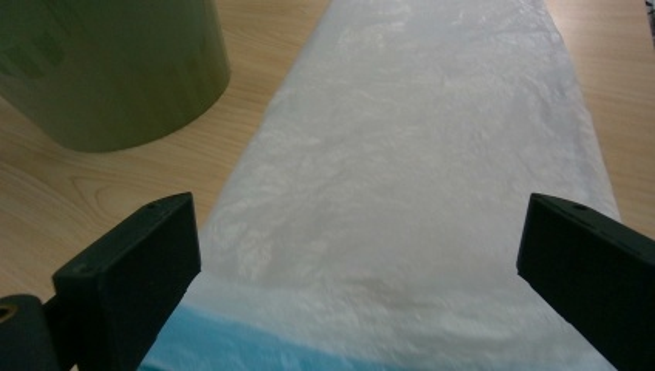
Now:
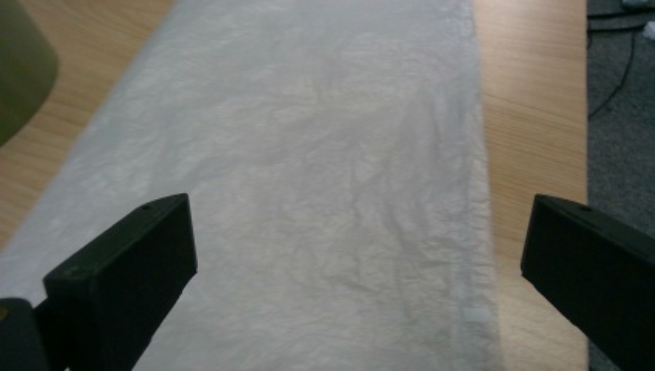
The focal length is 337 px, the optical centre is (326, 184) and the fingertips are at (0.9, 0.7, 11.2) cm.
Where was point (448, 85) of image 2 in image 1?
[547, 75]
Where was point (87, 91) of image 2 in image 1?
[256, 82]
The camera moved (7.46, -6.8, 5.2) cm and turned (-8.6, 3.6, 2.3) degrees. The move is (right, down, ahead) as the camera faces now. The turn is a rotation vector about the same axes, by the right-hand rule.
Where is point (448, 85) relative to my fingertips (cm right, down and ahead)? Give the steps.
Same point in image 1: (547, 75)
Lens distortion: small
With the camera's turn undone = (547, 75) rotated by (8.6, -3.6, -2.3) degrees = (525, 13)
Disparity in x = 525 - 448 = 77 px
Pixels from centre = 525 - 326 = 199 px
Depth = (focal length * move right - pixels from centre * move ahead) / disparity = (337 * 7.46 - 199 * 5.2) / 77 = (2514.02 - 1034.8) / 77 = 1479.22 / 77 = 19.2 cm
Right of the camera = (x - centre x) * depth / focal length = (448 - 326) * 19.2 / 337 = 7.0 cm
Down from the camera = (y - centre y) * depth / focal length = (85 - 184) * 19.2 / 337 = -5.6 cm
Offset = (right, down, depth) - fingertips = (7.0, -5.6, 19.2) - (0.9, 0.7, 11.2) = (6.1, -6.3, 8.0) cm
If I closed now, would that point be between the fingertips? no
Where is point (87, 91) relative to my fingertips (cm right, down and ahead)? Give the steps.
Same point in image 1: (256, 82)
Lens distortion: small
With the camera's turn undone = (256, 82) rotated by (8.6, -3.6, -2.3) degrees = (223, 25)
Disparity in x = 223 - 87 = 136 px
Pixels from centre = 223 - 326 = -103 px
Depth = (focal length * move right - pixels from centre * move ahead) / disparity = (337 * 7.46 - (-103) * 5.2) / 136 = (2514.02 - (-535.6)) / 136 = 3049.62 / 136 = 22.4 cm
Right of the camera: about -16.1 cm
Down from the camera: about -6.3 cm
Offset = (right, down, depth) - fingertips = (-16.1, -6.3, 22.4) - (0.9, 0.7, 11.2) = (-17.0, -7.0, 11.2) cm
If I closed now, would that point be between the fingertips? no
